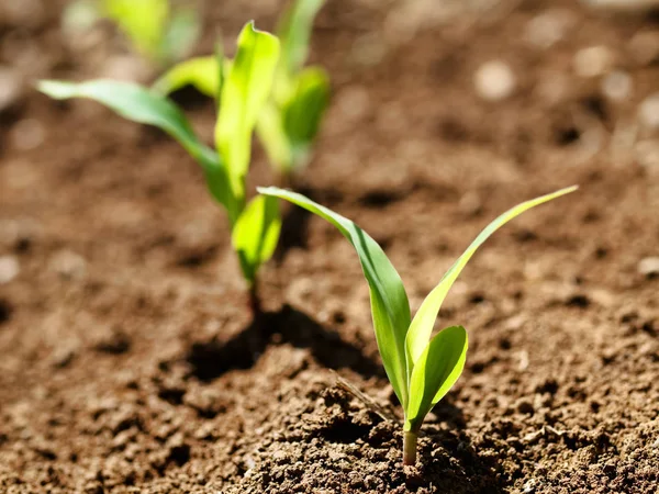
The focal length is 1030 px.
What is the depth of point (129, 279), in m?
0.443
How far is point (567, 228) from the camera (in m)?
0.435
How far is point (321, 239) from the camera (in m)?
0.449
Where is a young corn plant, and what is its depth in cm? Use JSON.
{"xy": [397, 325], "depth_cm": 31.2}
